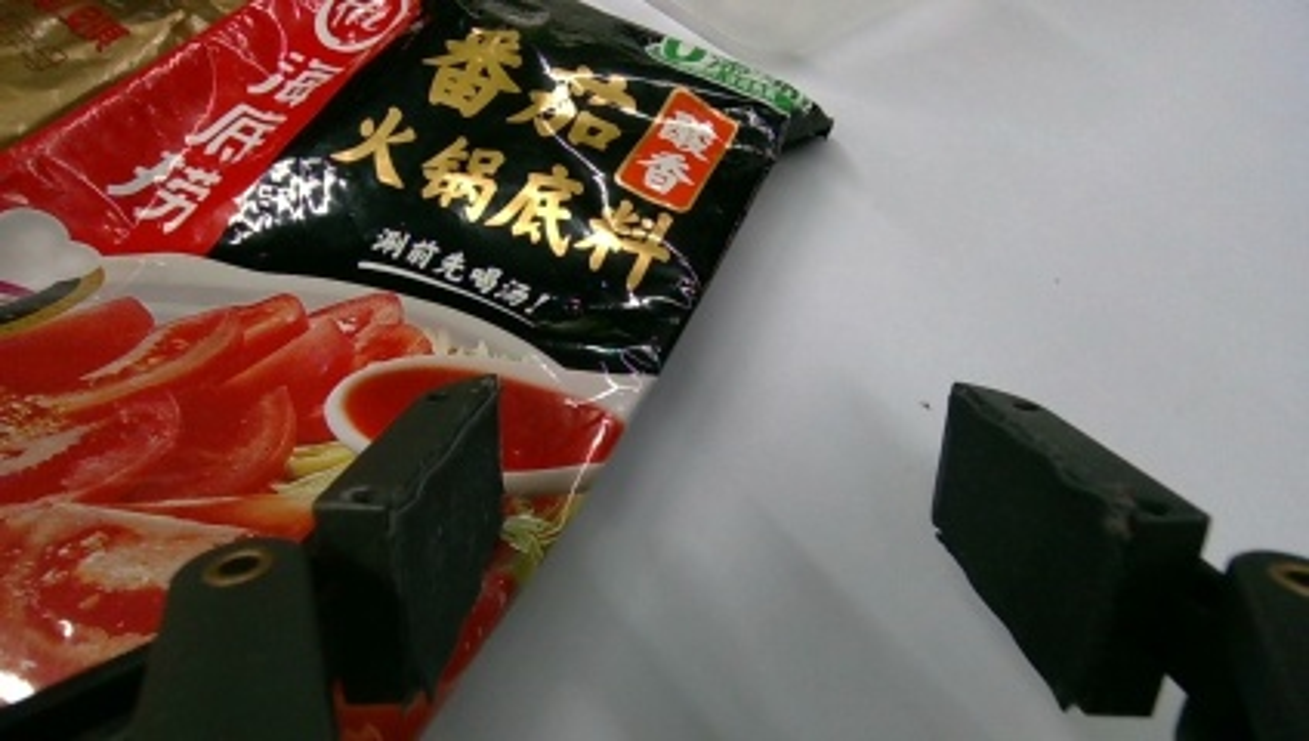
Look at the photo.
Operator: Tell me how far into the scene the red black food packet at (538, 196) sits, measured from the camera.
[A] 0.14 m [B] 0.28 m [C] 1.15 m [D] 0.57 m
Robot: [A]
